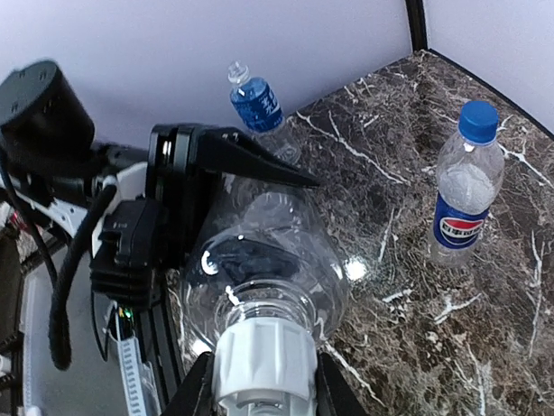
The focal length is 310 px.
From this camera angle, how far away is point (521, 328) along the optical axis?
274 mm

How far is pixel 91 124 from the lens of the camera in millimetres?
183

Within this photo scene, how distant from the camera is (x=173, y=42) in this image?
47.7cm

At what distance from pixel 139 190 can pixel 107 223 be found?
5.6 cm

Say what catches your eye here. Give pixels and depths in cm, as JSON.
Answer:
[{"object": "blue-capped bottle", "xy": [465, 196], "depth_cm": 23.1}, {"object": "tabletop", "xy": [390, 254], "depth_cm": 39.3}]

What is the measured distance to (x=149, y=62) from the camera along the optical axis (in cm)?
48.4

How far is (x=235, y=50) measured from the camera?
0.532 meters

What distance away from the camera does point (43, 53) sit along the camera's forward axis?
38.4 cm

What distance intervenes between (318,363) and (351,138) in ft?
1.609

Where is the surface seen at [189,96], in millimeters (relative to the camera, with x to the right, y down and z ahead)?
(-170, -219, 561)

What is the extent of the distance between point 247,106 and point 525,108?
0.519 m

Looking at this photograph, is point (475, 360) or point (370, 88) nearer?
point (475, 360)

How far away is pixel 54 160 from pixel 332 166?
1.391 ft

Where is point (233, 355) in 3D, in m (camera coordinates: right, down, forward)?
(-0.012, 0.041, 0.080)

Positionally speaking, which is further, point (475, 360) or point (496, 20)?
point (496, 20)

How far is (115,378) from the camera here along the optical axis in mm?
423

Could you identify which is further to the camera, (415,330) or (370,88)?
(370,88)

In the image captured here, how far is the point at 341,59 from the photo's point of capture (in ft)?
2.028
